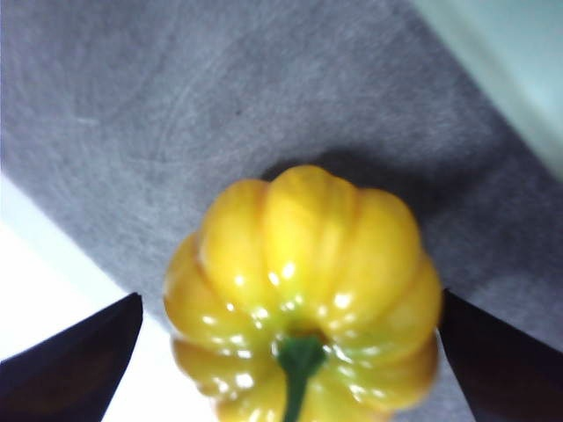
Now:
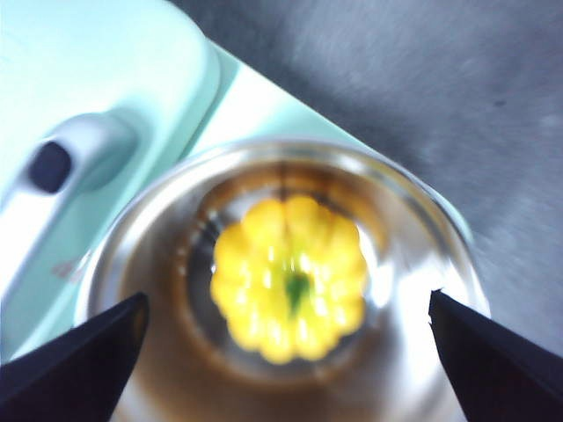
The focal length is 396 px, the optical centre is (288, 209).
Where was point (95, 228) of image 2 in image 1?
out of view
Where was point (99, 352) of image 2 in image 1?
on the gripper
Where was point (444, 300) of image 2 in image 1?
on the gripper
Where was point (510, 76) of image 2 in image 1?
out of view
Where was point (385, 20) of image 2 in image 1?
out of view
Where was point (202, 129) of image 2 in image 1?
out of view
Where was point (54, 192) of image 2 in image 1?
out of view
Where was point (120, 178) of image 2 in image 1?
out of view
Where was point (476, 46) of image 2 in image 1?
out of view
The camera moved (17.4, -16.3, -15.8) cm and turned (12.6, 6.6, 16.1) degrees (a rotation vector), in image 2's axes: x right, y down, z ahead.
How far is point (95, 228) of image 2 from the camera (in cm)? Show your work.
Same point in image 1: out of view, so can't triangulate
Depth by eye ≈ 19.9 cm
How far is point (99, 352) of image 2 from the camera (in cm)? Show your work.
Same point in image 1: it moves with the camera, so can't triangulate
Depth by eye ≈ 9.6 cm
